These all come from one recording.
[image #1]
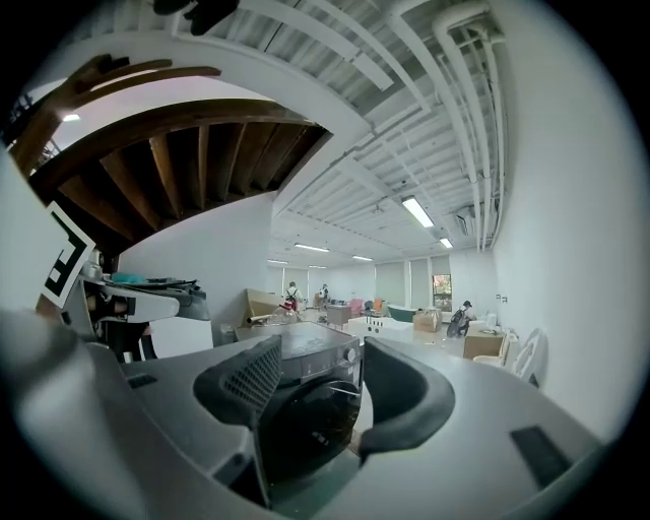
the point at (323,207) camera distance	2.74 m
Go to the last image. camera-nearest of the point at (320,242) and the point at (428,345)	the point at (428,345)
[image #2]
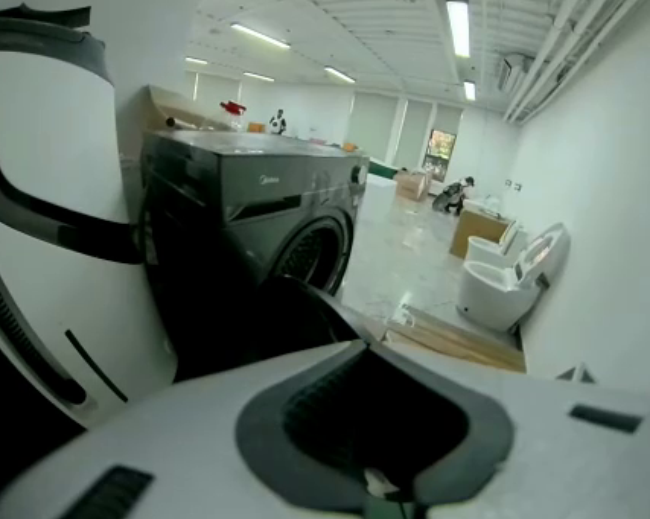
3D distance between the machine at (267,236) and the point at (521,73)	3.67 m
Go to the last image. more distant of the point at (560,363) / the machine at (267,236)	the point at (560,363)
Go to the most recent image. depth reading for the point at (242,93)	5.42 m
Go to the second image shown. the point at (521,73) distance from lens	1.68 m
